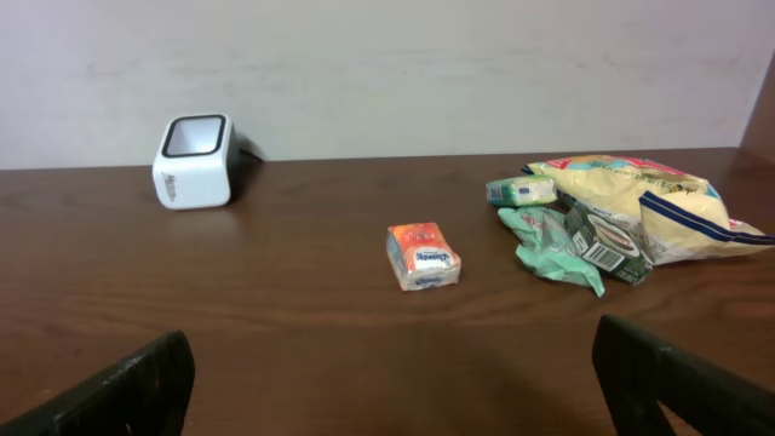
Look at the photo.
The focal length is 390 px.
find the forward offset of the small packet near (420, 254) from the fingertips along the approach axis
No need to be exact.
9 inches ahead.
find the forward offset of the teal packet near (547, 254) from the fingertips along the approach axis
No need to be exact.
10 inches ahead.
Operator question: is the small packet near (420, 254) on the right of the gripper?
yes
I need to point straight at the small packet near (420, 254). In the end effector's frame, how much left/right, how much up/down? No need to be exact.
Shift 1 inch to the right and 4 inches down.
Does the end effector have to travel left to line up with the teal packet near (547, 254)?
no
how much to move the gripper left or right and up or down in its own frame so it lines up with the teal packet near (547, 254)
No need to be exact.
To line the gripper up with the teal packet near (547, 254) in its own frame, it should move 6 inches right and 4 inches down.
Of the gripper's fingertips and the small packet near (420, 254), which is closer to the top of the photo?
The small packet near (420, 254) is closer to the top edge than the gripper's fingertips.
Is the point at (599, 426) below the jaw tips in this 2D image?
Yes.
